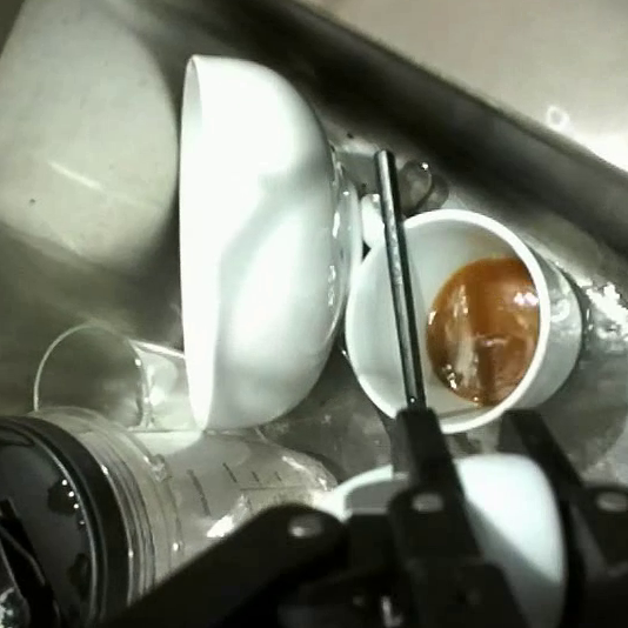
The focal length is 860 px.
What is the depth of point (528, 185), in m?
0.384
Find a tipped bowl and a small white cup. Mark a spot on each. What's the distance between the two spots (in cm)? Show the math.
Tipped bowl: at (264, 247), depth: about 31.9 cm
Small white cup: at (480, 328), depth: about 38.9 cm
Offset in the image plane: about 9.6 cm
Depth offset = 38.9 - 31.9 = 7.0 cm
Total distance = sqrt(offset in the image plane^2 + depth offset^2) = sqrt(9.6^2 + 7.0^2) = 11.9 cm
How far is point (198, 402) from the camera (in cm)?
38.7
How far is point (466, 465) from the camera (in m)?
0.143
